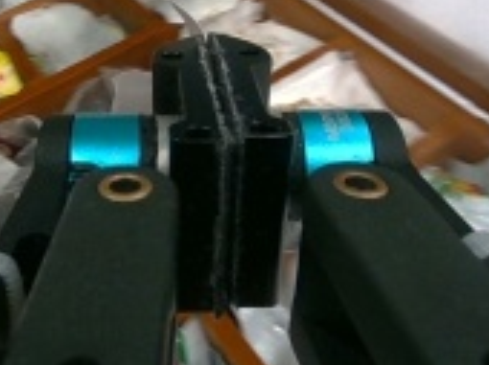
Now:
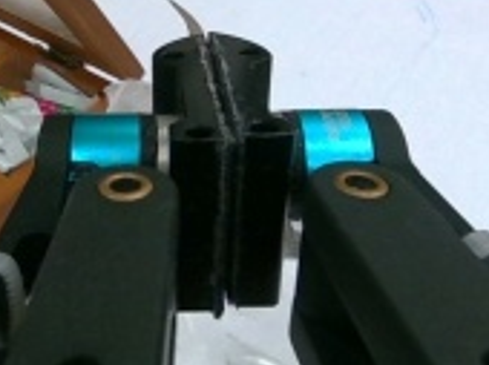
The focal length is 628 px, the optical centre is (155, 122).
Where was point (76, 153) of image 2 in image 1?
on the gripper
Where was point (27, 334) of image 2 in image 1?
on the gripper
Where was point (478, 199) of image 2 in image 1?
out of view
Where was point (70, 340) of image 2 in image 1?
on the gripper
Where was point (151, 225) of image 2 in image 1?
on the gripper
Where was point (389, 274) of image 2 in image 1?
on the gripper
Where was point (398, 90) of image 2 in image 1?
out of view
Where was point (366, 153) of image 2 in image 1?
on the gripper
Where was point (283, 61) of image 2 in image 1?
out of view
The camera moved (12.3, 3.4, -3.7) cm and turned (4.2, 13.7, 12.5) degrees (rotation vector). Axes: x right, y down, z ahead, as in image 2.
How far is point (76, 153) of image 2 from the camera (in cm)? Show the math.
In image 1: it moves with the camera, so can't triangulate
Depth ≈ 9.3 cm
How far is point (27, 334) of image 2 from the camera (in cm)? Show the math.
In image 1: it moves with the camera, so can't triangulate
Depth ≈ 5.4 cm
